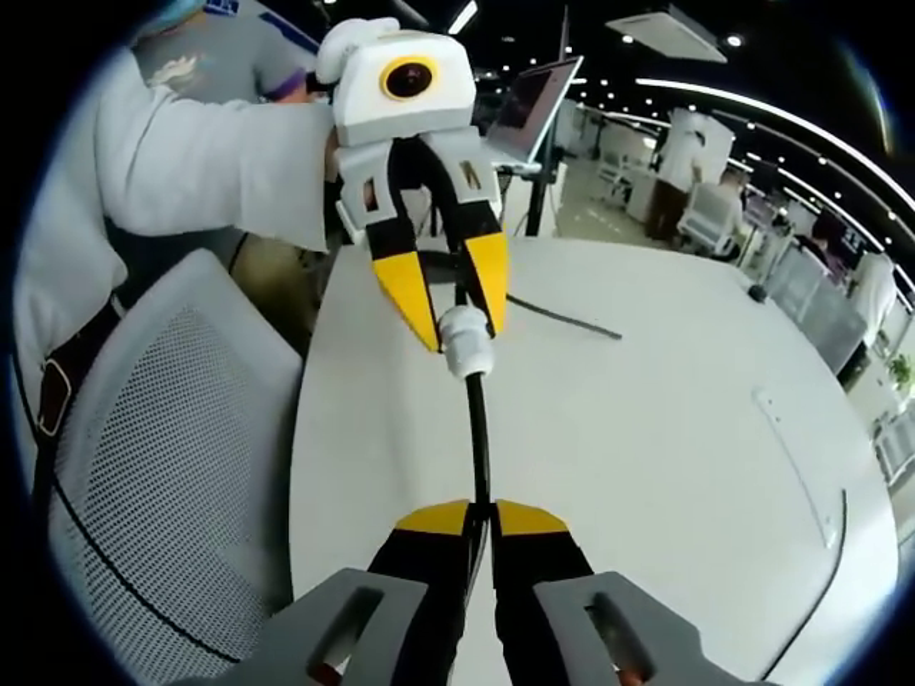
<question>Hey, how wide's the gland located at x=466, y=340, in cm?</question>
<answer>For the gland located at x=466, y=340, the width is 2.1 cm.</answer>
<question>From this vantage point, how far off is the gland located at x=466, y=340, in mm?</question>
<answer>The camera is separated from the gland located at x=466, y=340 by 123 mm.</answer>
